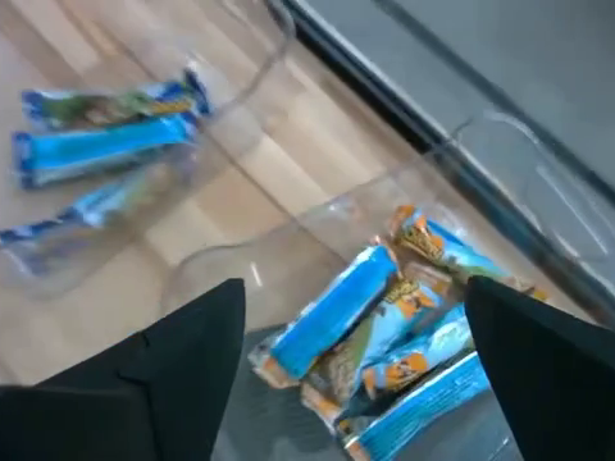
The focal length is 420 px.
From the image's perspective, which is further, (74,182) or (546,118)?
(546,118)

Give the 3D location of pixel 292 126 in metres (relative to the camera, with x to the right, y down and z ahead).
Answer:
(-0.013, -0.093, 0.376)

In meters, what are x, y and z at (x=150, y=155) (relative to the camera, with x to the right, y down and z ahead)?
(-0.115, -0.055, 0.312)

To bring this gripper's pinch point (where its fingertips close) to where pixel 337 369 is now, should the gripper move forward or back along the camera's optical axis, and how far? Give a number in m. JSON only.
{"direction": "forward", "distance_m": 0.167}

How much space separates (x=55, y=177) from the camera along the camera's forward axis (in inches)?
12.31

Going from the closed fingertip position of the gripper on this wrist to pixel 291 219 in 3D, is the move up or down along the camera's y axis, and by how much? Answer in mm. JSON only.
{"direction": "up", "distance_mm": 27}

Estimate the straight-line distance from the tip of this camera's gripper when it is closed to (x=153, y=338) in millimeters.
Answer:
55

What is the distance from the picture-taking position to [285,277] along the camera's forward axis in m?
0.32

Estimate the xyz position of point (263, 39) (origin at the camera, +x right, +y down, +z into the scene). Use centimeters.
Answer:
(-4.3, -18.7, 41.0)

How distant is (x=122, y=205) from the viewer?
0.30 meters

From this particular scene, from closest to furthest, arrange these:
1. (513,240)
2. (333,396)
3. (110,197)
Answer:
(333,396)
(110,197)
(513,240)

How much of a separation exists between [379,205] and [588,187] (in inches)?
58.66

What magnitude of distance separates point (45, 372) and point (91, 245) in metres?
0.09

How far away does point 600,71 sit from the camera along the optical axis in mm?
1714

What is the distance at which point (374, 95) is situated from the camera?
391 mm

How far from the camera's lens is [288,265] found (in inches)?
12.78

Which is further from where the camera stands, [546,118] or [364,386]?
[546,118]

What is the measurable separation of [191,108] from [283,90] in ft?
0.30

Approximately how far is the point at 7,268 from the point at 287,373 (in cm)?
20.7

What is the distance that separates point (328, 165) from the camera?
1.196 feet

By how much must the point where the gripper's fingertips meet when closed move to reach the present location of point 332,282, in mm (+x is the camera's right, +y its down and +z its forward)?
(2, 18, 184)

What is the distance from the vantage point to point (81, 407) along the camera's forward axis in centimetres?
4.6

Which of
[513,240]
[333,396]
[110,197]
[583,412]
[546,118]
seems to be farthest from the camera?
[546,118]

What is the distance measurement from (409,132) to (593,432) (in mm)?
347

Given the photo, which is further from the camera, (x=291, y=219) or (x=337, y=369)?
(x=291, y=219)

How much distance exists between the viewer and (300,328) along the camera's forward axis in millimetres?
279

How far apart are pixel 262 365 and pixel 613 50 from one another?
2.23m
